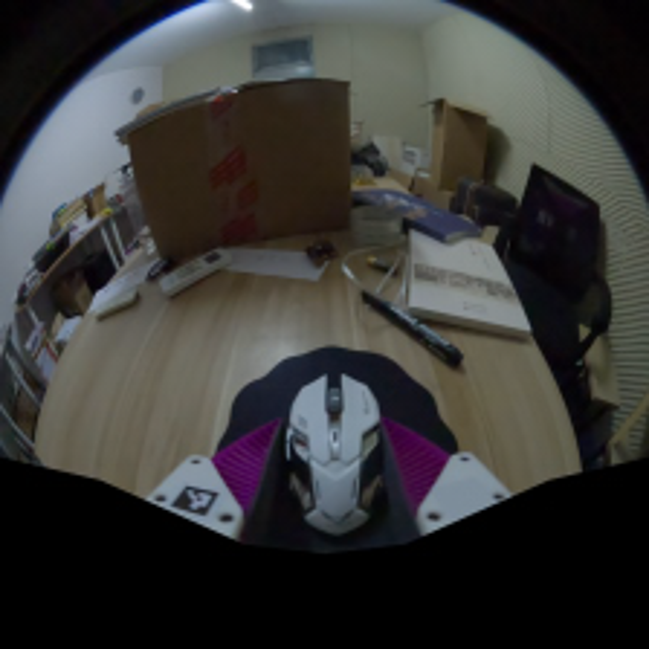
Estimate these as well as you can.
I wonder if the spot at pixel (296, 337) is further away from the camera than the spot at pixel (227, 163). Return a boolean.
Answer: False
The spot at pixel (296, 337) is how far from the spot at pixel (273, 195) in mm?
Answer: Around 283 millimetres
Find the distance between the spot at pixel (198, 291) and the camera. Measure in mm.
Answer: Around 363 millimetres
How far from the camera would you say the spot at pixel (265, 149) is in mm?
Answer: Around 343 millimetres
